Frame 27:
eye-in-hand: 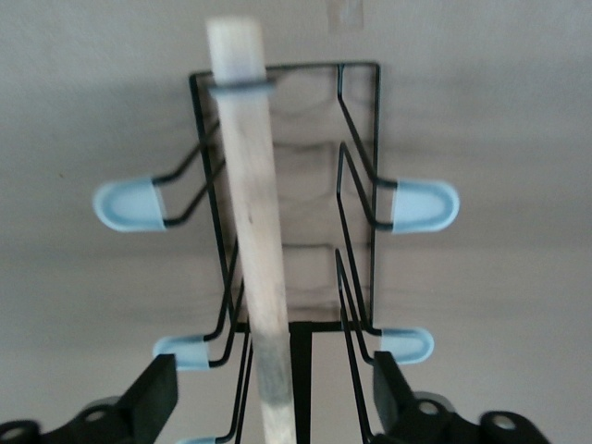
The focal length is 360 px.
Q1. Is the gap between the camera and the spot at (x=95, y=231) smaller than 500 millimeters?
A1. yes

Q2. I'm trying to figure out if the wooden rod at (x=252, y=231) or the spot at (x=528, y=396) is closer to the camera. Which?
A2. wooden rod at (x=252, y=231)

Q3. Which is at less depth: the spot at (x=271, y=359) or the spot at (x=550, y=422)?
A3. spot at (x=271, y=359)

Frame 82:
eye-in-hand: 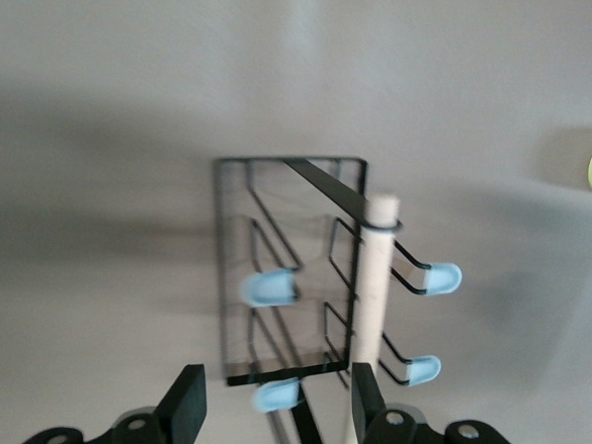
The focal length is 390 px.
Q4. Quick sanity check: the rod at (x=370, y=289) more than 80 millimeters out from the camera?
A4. yes

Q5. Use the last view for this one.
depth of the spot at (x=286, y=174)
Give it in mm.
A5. 347

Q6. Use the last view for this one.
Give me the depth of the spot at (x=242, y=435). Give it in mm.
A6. 431

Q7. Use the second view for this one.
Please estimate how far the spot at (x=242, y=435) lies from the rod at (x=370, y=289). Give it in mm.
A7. 347

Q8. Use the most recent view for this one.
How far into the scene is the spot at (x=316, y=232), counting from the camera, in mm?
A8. 372

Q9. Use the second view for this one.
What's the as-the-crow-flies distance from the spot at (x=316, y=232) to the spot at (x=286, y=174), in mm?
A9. 63

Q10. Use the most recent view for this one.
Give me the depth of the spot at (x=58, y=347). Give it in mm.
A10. 348

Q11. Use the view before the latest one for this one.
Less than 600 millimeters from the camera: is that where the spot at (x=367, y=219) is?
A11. yes

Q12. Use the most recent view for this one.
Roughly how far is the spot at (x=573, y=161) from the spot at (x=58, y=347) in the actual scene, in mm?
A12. 549

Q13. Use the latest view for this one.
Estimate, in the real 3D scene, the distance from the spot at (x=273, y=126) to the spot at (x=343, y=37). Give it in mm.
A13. 92

